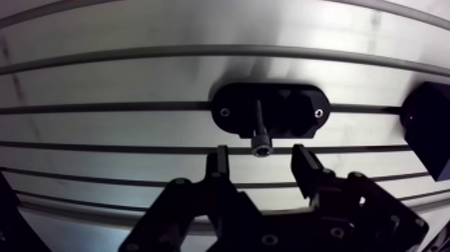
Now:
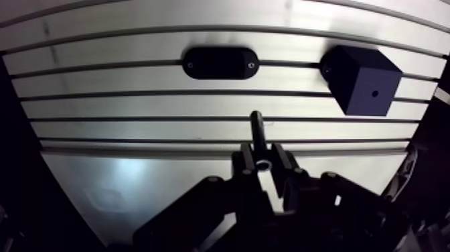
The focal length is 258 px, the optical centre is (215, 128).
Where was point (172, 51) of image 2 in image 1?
[195, 88]
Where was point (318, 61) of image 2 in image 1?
[400, 104]
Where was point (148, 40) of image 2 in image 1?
[156, 69]
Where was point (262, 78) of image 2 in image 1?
[327, 129]
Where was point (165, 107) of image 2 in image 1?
[182, 170]
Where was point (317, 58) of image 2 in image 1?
[399, 100]
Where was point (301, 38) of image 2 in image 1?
[385, 72]
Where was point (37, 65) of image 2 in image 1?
out of view
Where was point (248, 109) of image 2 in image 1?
hidden
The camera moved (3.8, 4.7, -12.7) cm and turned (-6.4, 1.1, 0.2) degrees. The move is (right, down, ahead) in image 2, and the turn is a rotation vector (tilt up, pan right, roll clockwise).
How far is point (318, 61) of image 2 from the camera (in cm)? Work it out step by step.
Match in image 1: (400, 104)
Lens distortion: too large to triangulate
Estimated depth ≈ 34.2 cm
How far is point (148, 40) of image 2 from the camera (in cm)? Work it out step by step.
Match in image 1: (156, 69)
Lens distortion: too large to triangulate
Estimated depth ≈ 32.6 cm
